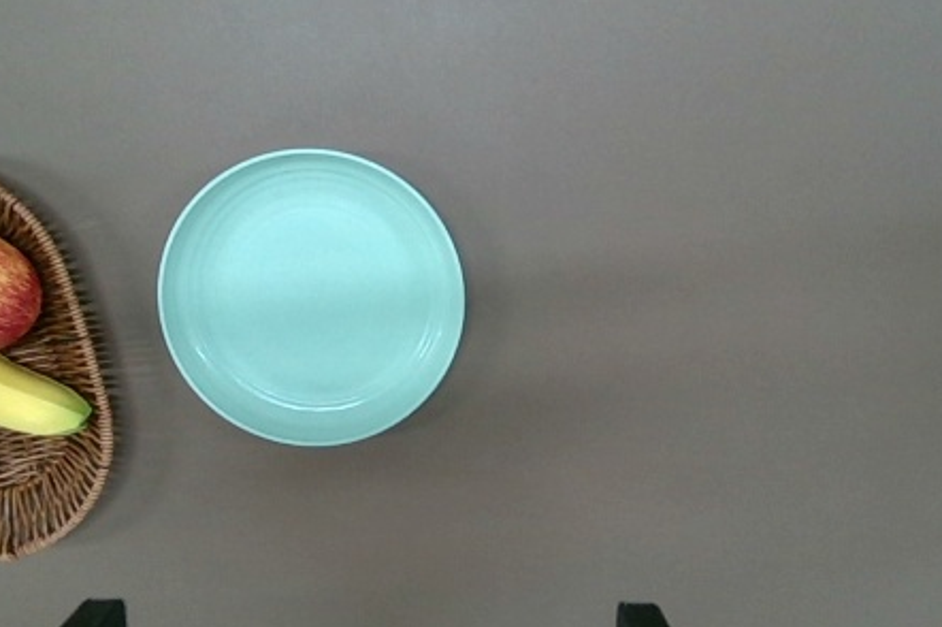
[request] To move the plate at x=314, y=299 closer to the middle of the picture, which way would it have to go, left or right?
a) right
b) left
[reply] a
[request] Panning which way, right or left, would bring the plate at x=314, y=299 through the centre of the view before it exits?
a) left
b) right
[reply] a
